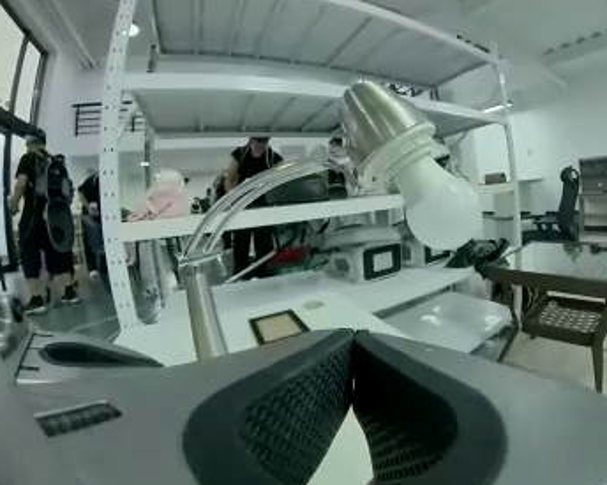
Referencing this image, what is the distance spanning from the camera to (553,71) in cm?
230.1

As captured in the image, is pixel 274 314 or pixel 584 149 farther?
pixel 584 149

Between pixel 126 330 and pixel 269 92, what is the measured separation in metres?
0.782

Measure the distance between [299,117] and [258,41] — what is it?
437 mm

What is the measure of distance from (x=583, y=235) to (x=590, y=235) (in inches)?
4.63

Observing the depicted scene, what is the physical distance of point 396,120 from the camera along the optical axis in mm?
134

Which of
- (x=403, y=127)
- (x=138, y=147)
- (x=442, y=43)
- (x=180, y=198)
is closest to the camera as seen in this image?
(x=403, y=127)

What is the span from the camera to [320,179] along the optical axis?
3.849ft

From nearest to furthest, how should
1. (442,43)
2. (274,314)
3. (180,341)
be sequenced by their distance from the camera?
(180,341), (274,314), (442,43)

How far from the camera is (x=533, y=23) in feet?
5.233

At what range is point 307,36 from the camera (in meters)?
1.030

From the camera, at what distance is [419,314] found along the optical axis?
1.673 meters

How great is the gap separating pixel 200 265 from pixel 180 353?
40.3cm

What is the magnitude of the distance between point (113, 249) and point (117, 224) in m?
0.065

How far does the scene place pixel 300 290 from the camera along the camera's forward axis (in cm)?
118.6

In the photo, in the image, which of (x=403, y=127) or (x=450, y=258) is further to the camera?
(x=450, y=258)

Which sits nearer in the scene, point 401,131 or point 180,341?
point 401,131

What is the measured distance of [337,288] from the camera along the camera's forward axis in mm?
1166

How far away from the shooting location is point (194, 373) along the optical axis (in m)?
0.081

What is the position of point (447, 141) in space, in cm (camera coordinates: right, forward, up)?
(105.0, 167.1, 72.9)

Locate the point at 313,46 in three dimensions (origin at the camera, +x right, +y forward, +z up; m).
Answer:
(0.013, 1.132, 0.984)

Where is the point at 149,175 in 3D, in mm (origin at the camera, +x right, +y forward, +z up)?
(-715, 1150, 281)

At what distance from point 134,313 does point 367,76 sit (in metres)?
1.707
